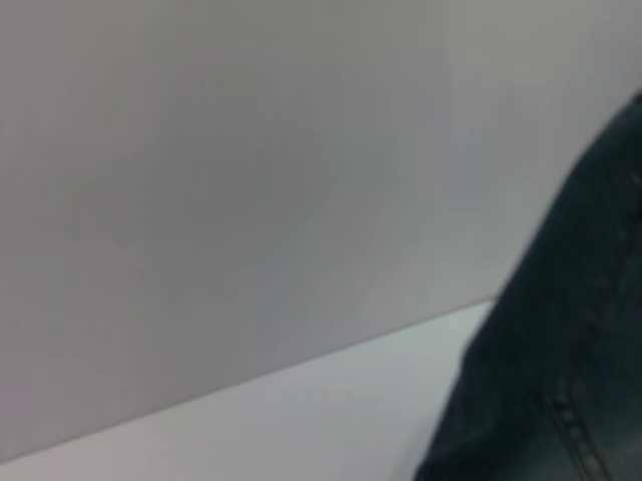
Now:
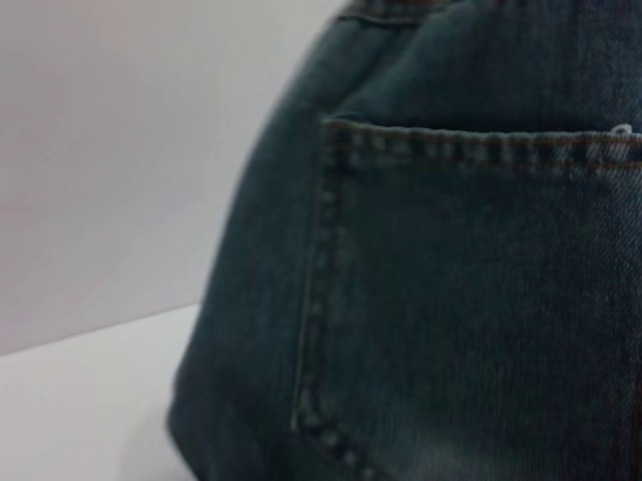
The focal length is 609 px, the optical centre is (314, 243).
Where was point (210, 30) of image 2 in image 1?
[391, 81]
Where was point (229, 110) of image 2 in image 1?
[406, 152]
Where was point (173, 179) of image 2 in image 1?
[359, 221]
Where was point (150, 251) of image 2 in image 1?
[341, 288]
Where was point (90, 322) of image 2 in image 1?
[294, 355]
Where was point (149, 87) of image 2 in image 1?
[341, 140]
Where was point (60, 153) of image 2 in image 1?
[272, 206]
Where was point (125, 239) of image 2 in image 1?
[321, 279]
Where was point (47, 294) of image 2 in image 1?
[261, 331]
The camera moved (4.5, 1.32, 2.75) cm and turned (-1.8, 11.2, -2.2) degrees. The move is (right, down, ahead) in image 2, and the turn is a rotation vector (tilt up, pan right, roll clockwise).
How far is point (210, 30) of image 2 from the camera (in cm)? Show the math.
Same point in image 1: (391, 81)
Lens distortion: small
Without the rotation = (391, 81) rotated by (1.8, -11.2, 2.2) degrees = (278, 62)
Parallax in x = 278 − 210 = 68 px
Pixels from centre = 278 − 314 = -36 px
Depth = (focal length × move right − pixels from centre × move ahead) ÷ parallax = (609 × 4.5 − (-36) × 2.75) ÷ 68 = (2740.5 − (-99)) ÷ 68 = 2839.5 ÷ 68 = 41.8 cm
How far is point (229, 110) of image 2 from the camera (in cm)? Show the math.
Same point in image 1: (406, 152)
Lens distortion: small
Without the rotation = (406, 152) rotated by (1.8, -11.2, 2.2) degrees = (290, 135)
Parallax in x = 290 − 229 = 61 px
Pixels from centre = 290 − 314 = -24 px
Depth = (focal length × move right − pixels from centre × move ahead) ÷ parallax = (609 × 4.5 − (-24) × 2.75) ÷ 61 = (2740.5 − (-66)) ÷ 61 = 2806.5 ÷ 61 = 46.0 cm
